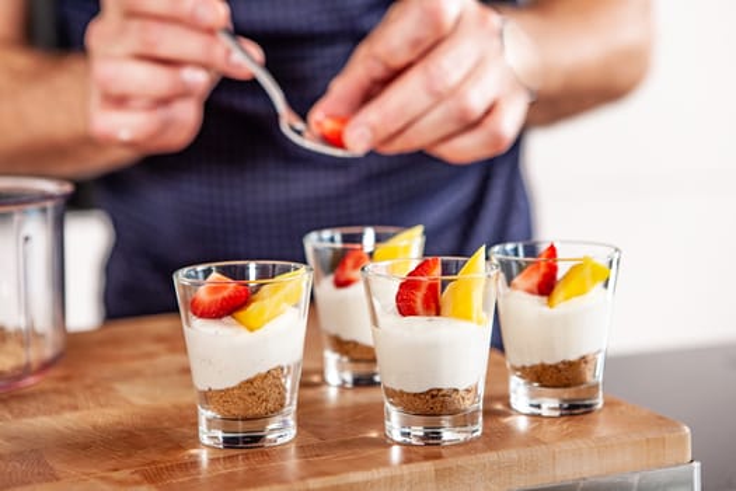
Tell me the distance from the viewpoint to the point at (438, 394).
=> 0.802 m.
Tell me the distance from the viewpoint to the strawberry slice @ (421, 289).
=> 0.791 m.
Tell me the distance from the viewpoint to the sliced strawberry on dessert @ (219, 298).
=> 0.802 m.
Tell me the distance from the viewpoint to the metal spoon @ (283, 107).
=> 1.057 m.
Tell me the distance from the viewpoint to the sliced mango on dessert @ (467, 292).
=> 0.793 m.
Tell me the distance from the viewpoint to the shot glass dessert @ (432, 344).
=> 0.794 m.
